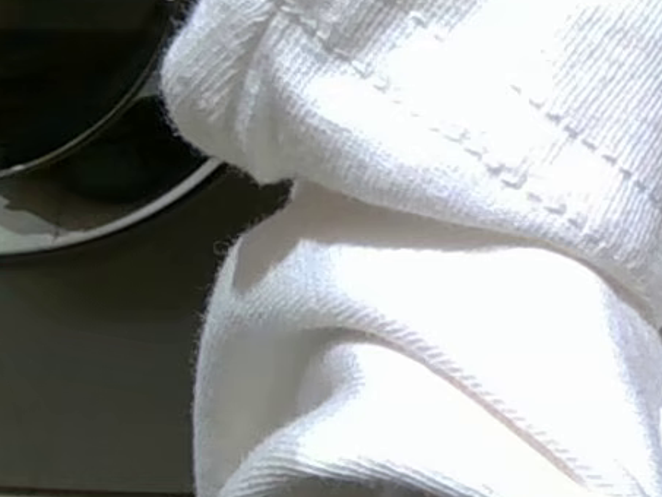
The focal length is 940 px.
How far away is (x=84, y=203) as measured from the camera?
2.081 feet

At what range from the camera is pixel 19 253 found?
2.180ft

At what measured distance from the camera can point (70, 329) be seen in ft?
2.369

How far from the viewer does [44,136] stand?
0.614 m

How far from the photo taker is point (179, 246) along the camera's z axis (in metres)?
0.655

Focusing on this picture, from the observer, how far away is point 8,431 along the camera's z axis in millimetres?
818

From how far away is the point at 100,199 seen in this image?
0.630 m

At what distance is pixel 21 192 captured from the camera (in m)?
0.632
